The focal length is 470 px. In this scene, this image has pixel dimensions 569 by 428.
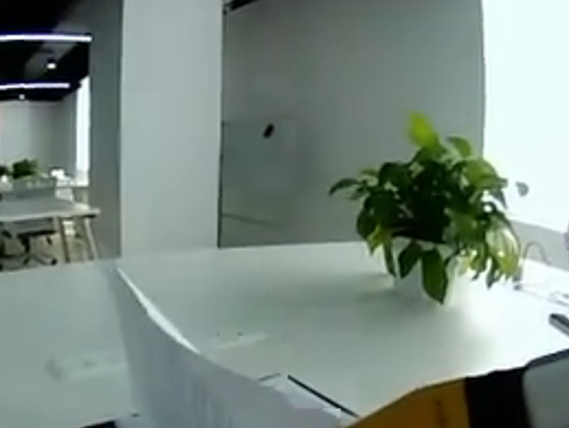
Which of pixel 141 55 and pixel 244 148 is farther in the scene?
pixel 244 148

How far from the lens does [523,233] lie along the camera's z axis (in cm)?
228.5

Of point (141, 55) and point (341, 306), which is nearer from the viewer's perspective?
point (341, 306)

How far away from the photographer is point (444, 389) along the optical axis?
13.0 cm

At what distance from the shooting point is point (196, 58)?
3059 millimetres

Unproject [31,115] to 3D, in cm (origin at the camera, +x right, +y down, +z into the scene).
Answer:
(-365.1, -169.8, 618.9)

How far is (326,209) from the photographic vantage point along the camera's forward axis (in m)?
3.354

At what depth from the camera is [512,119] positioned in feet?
7.813

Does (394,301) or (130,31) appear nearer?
(394,301)

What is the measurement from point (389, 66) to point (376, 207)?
2.335 meters

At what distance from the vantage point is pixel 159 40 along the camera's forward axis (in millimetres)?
2862

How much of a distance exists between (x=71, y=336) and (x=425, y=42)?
2.844 metres

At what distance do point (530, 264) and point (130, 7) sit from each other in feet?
8.696

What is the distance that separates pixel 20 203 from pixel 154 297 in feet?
7.974

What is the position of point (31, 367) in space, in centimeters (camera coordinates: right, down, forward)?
(-30.6, 17.8, 47.9)

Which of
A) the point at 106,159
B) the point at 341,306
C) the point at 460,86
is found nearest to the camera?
the point at 341,306

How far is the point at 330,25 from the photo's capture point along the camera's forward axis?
133.14 inches

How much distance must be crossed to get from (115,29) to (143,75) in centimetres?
41.0

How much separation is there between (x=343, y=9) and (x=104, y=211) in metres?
2.305

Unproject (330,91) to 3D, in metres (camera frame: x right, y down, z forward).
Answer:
(0.364, -0.924, 3.375)

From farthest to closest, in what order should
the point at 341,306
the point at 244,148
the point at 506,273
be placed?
the point at 244,148 > the point at 506,273 > the point at 341,306

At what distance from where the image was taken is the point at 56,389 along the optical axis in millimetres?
436

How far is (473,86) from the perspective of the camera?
2556 millimetres
